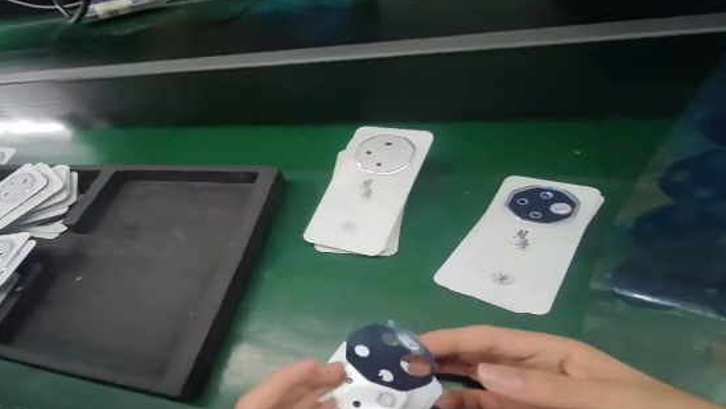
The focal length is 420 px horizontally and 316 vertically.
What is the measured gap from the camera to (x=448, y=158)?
1.605 ft

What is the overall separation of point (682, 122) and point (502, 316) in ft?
0.64

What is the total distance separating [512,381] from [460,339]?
0.04 meters

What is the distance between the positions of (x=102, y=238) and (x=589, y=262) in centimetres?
45.6

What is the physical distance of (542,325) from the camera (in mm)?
334

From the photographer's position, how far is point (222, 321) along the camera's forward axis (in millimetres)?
320

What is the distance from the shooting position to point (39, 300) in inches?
13.78

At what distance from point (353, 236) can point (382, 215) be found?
0.04 m

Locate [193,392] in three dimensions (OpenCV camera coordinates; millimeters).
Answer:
(-128, 192, 285)

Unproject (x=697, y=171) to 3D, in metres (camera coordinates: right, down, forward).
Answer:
(0.200, -0.024, 0.320)

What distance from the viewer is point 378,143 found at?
0.43m

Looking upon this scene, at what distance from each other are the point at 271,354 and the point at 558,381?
199mm

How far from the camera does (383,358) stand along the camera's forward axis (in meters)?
0.23

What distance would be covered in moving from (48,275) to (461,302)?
40.7 cm

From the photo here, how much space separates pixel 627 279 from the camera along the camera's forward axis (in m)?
0.35

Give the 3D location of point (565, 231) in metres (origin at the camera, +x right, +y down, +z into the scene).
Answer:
(0.161, 0.033, 0.393)

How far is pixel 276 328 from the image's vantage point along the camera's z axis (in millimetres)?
332

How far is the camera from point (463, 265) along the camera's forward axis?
37.2cm
